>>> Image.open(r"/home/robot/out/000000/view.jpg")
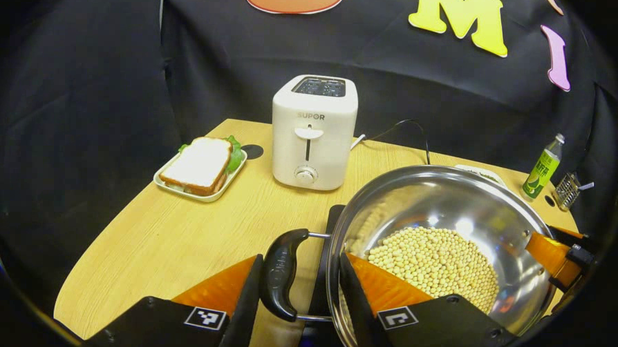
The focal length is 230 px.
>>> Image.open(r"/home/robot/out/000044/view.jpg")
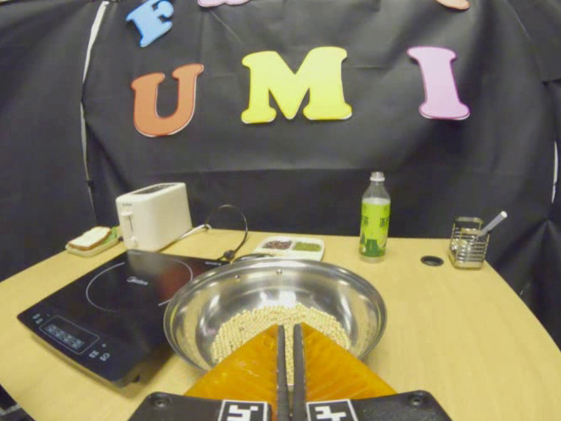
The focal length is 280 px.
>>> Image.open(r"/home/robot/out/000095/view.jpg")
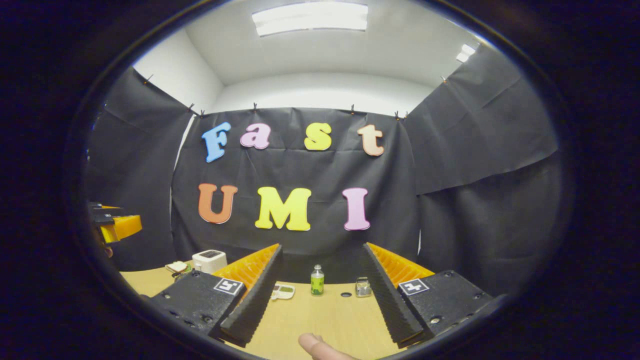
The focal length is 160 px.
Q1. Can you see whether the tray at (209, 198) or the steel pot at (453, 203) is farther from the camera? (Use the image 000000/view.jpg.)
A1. The tray.

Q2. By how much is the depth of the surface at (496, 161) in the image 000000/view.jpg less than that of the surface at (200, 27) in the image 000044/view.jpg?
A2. 227 mm.

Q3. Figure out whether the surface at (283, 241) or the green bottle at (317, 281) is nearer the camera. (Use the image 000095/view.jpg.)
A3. The green bottle at (317, 281).

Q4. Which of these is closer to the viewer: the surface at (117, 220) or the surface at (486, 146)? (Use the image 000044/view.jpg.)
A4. The surface at (486, 146).

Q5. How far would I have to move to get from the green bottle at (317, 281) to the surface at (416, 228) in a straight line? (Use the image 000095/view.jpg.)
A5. Around 756 mm.

